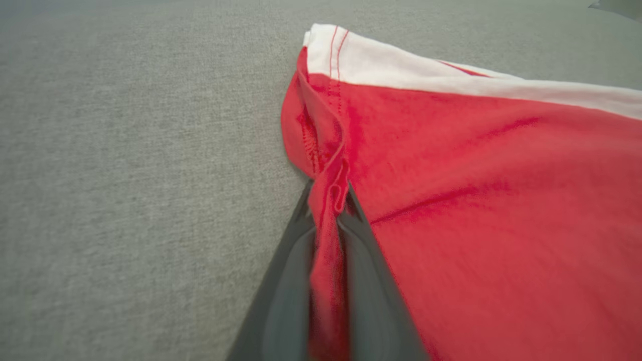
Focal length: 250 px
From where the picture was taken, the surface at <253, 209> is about 10 cm away.
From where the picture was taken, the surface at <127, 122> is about 11 cm away.
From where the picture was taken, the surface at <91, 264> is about 8 cm away.
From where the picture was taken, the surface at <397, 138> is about 11 cm away.
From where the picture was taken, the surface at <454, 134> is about 12 cm away.
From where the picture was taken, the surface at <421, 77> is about 13 cm away.
